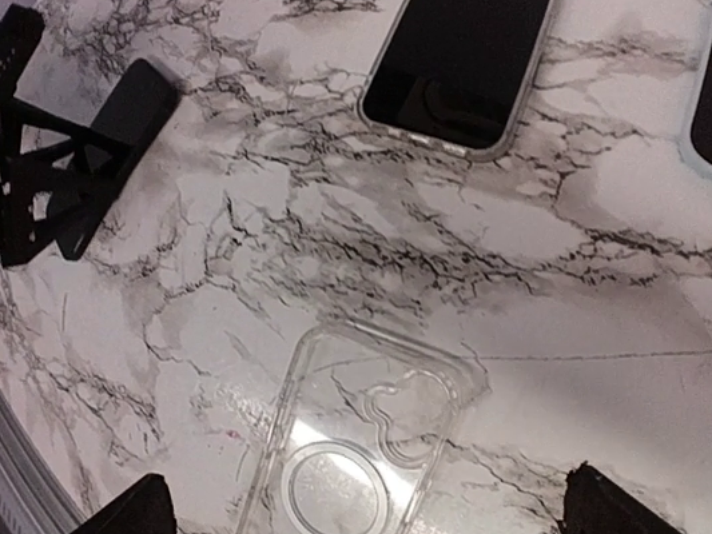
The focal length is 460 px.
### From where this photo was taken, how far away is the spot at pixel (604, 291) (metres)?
0.166 m from the camera.

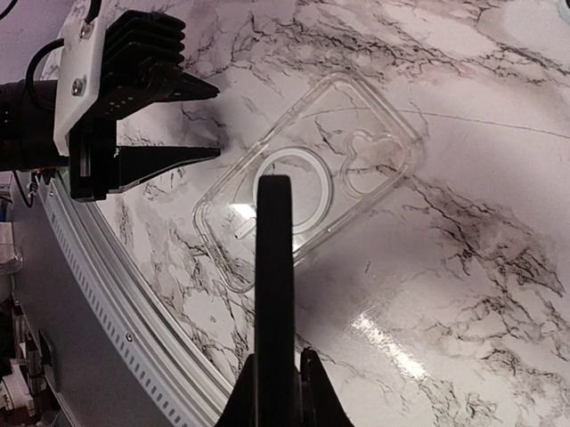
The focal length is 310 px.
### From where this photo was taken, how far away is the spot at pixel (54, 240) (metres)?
0.397 m from the camera.

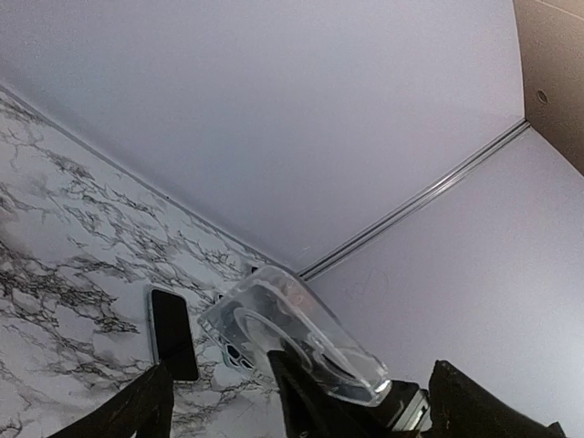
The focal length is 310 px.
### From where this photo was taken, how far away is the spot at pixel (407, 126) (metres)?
0.721 m from the camera.

